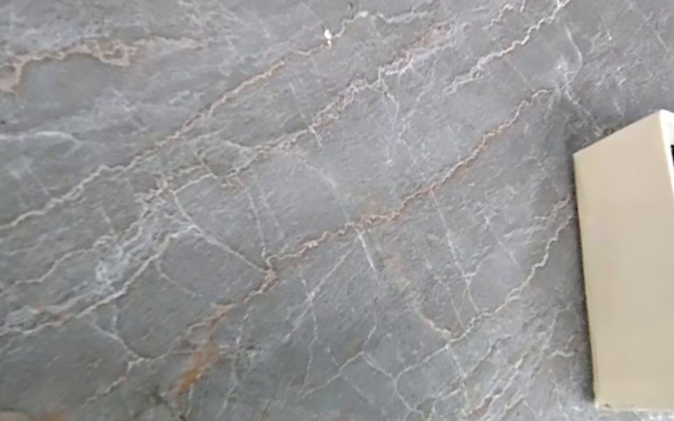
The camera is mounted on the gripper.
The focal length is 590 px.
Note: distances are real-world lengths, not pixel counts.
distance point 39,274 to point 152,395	1.3 inches
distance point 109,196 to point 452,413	3.7 inches
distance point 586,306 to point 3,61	6.3 inches
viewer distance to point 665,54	8.2 inches
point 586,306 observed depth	6.6 inches
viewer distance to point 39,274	4.8 inches
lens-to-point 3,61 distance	5.1 inches
